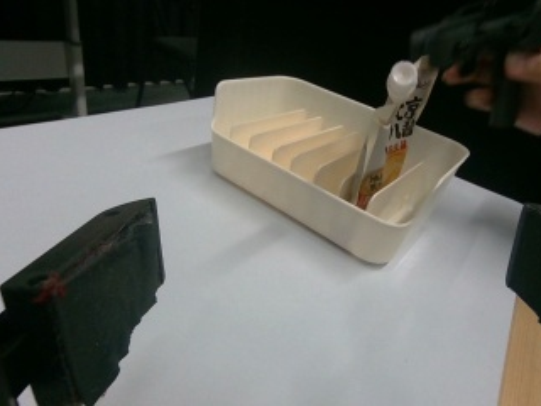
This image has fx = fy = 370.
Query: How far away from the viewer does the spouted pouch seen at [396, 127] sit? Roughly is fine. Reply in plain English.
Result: The z-distance from the camera to the spouted pouch seen at [396, 127] is 296 mm.
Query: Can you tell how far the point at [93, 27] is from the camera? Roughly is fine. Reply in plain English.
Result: The camera sees the point at [93, 27] at a depth of 2148 mm.
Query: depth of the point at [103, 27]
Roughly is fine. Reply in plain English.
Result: From the viewpoint of this photo, the point at [103, 27] is 2182 mm away.
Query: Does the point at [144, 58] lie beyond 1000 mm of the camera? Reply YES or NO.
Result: YES
